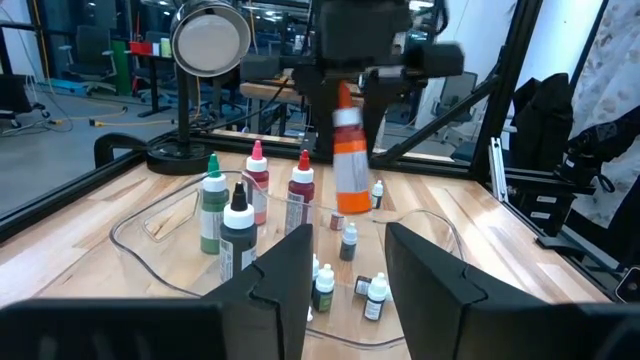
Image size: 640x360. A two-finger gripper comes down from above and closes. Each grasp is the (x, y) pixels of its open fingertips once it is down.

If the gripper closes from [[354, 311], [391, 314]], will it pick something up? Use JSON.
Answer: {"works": true}

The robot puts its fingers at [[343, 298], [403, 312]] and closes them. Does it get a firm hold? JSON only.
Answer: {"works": true}

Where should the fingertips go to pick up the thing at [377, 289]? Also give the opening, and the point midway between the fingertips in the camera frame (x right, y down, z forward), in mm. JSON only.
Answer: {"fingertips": [[353, 304], [388, 305]], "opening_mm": 37, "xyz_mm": [50, 124, 331]}

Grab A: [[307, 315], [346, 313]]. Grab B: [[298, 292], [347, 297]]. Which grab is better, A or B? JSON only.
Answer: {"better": "B", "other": "misses"}

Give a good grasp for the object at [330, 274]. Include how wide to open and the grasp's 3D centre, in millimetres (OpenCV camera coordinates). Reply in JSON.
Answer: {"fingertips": [[304, 295], [340, 294]], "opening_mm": 37, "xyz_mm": [0, 113, 327]}

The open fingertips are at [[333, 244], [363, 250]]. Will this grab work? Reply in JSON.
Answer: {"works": true}

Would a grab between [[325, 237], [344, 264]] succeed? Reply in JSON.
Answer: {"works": false, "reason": "slips"}

